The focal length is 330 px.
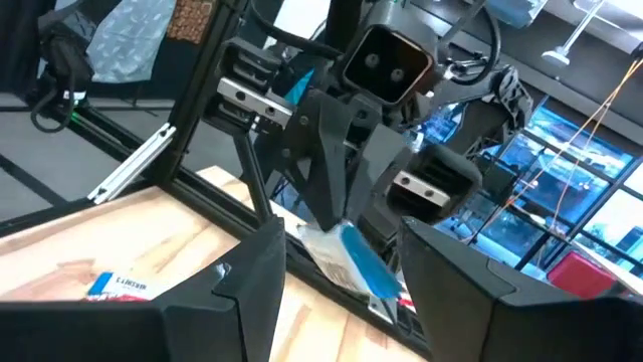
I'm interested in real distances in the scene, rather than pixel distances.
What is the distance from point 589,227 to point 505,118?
4.754 metres

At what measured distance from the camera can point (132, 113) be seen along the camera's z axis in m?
2.964

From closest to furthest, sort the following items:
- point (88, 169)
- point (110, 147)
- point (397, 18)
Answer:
point (397, 18) → point (110, 147) → point (88, 169)

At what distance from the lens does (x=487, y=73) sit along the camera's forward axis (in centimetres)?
38.2

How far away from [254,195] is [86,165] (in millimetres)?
1867

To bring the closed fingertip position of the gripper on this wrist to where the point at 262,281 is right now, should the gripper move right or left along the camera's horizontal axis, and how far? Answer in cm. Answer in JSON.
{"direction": "left", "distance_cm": 2.3}

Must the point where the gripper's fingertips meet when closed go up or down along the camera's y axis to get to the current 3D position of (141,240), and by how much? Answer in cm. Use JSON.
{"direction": "down", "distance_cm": 6.2}

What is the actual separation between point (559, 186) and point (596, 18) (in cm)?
188.3

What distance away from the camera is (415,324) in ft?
1.732

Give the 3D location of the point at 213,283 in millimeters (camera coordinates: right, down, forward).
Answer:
(-20, 20, 62)

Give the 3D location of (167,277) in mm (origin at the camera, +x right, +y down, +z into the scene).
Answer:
(-183, 118, 387)

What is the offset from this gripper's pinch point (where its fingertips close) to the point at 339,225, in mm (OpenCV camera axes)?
(-3, 2, 30)

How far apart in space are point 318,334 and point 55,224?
1.130ft

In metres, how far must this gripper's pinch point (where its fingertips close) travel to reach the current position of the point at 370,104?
0.120

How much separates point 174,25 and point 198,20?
274mm

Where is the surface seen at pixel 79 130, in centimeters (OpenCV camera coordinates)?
(-41.6, -8.3, 55.9)

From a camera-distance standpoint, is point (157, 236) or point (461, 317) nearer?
point (461, 317)

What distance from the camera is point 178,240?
0.453 metres

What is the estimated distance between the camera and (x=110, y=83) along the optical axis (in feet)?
8.986

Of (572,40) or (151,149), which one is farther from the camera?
(572,40)

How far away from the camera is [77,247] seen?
36.0 centimetres

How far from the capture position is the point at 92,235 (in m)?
0.386

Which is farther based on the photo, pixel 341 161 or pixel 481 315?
pixel 341 161

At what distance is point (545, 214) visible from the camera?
4.008 meters

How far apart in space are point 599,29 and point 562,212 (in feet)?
6.913

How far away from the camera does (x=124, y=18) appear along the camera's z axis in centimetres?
245.4

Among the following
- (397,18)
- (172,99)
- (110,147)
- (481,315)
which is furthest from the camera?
(172,99)
